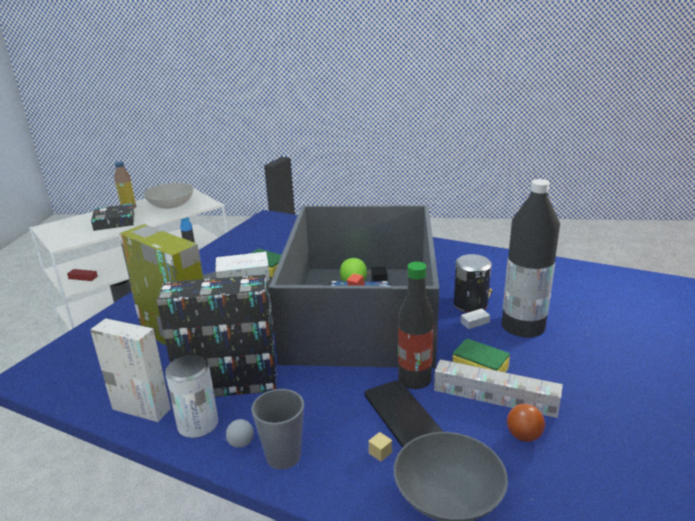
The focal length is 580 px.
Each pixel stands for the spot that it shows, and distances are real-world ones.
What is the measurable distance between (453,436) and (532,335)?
1.220 feet

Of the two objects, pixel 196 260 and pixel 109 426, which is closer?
pixel 109 426

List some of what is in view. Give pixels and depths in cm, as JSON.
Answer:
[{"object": "box", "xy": [131, 369], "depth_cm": 93.6}, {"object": "bottle", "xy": [415, 332], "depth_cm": 97.0}, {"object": "can", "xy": [192, 396], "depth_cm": 89.5}, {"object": "sponge", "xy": [481, 356], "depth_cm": 104.6}]

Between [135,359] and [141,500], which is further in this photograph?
[141,500]

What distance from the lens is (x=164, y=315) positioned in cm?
94.1

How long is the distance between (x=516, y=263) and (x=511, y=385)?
9.88 inches

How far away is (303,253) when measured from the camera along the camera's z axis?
1.352 meters

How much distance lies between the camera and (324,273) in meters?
1.426

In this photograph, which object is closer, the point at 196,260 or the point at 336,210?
the point at 196,260

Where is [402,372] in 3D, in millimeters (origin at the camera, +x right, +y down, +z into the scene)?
(98, 199, 1023)

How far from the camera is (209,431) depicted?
939 mm

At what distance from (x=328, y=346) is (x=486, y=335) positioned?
1.076ft

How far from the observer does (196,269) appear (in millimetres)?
1076

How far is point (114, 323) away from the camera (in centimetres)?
94.4

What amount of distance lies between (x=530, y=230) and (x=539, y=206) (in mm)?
47

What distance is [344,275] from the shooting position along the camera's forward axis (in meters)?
1.325

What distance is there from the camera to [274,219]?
1.757 meters

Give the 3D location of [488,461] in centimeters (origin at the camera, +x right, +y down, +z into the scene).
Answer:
(20.4, 29.0, 83.3)
